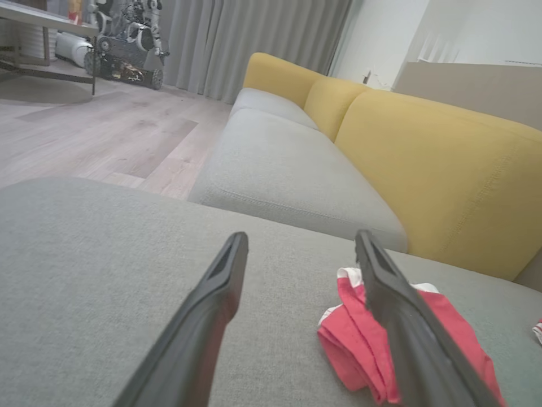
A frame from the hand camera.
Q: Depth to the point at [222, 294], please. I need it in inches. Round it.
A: It's roughly 3 inches from the lens.
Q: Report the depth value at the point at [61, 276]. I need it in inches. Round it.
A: 10 inches.
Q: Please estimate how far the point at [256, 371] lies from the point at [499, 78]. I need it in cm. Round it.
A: ~129 centimetres
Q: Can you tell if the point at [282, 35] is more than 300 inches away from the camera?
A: no
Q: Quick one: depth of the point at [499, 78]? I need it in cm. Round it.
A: Close to 95 centimetres.
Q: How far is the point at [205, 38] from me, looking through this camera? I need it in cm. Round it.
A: Depth: 329 centimetres.
